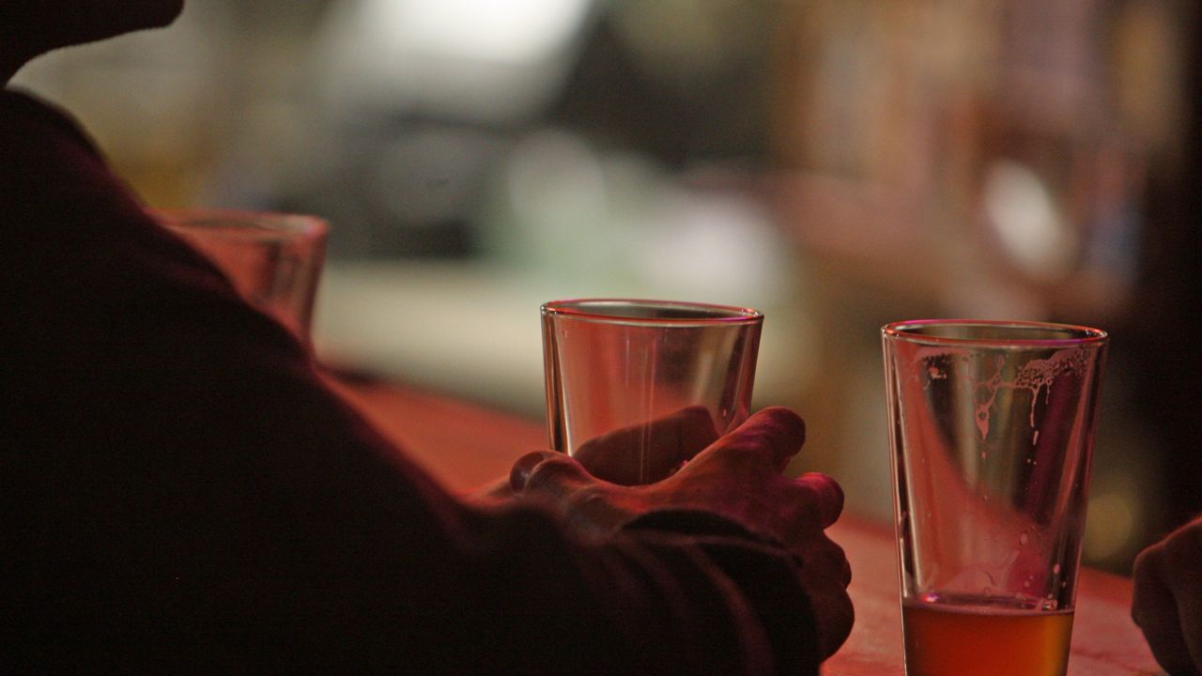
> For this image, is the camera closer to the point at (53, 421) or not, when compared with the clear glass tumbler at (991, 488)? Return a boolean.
true
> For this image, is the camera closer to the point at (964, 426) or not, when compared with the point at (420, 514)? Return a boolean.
false
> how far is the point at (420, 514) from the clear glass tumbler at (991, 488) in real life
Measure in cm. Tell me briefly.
Roughly 23.4 cm in a straight line.
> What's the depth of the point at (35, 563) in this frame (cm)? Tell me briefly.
Maybe 63.5 cm.
